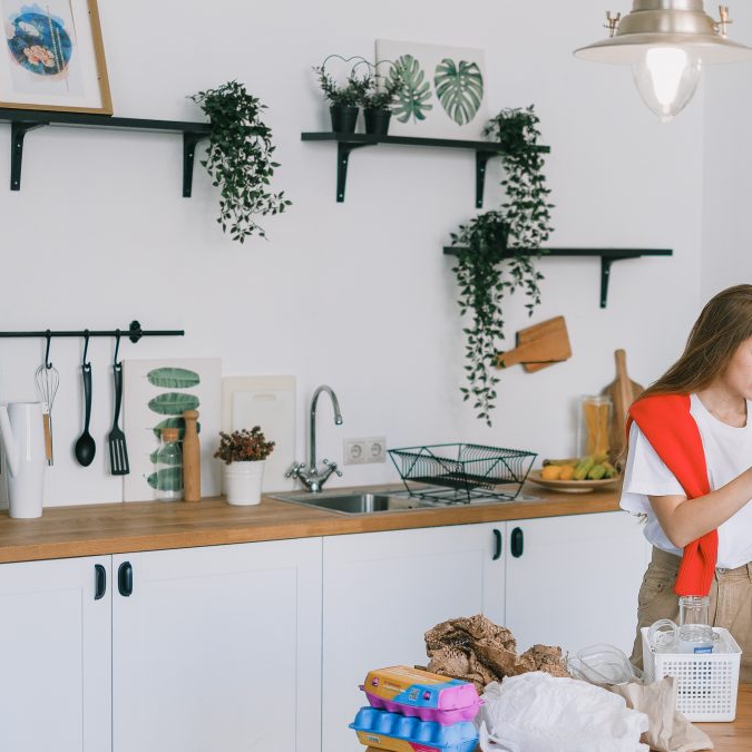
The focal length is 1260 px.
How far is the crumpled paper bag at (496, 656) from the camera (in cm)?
218.9
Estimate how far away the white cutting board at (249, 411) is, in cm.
411.3
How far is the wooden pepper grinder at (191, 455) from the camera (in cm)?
390.0
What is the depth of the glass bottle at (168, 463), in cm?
393.6
